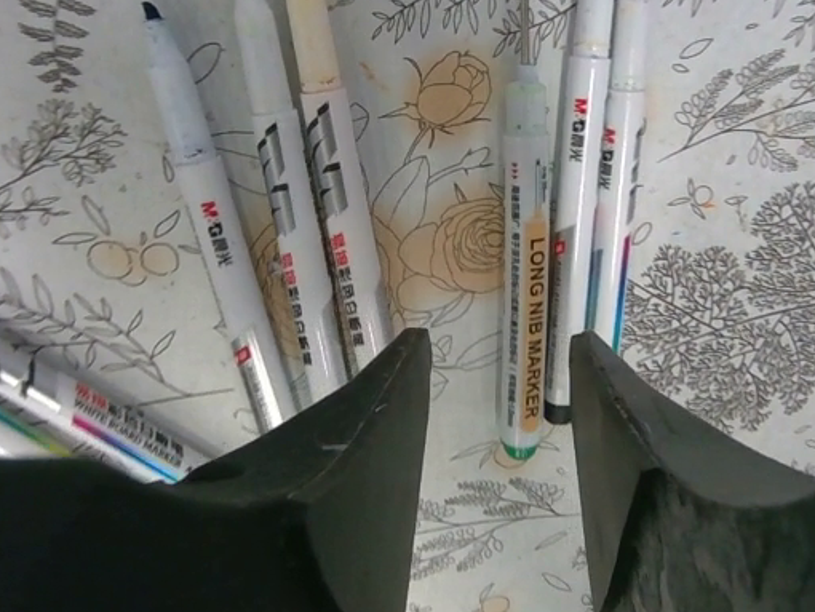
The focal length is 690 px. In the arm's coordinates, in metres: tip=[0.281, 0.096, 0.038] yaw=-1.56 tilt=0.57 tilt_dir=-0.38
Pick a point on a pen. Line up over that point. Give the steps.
Pen: pixel (278, 133)
Going straight down, the gripper lands at: (468, 283)
Gap right in the image ~ -0.043 m
Gap up in the image ~ 0.042 m
Image right, in the arm's axes = (cos(yaw), sin(yaw)) = (cos(-1.56), sin(-1.56)) = (0.011, -1.000)
Image up, in the arm's axes = (-sin(yaw), cos(yaw)) = (1.000, 0.011)
Move = gap right * image right + gap up * image up = -0.043 * (0.011, -1.000) + 0.042 * (1.000, 0.011) = (0.042, 0.043) m
Target = tip + move = (0.281, 0.096) + (0.042, 0.043) = (0.323, 0.139) m
Distance to move = sqrt(0.042**2 + 0.043**2) = 0.060 m
Lined up already (within 0.02 m)? 0.060 >= 0.02, so no
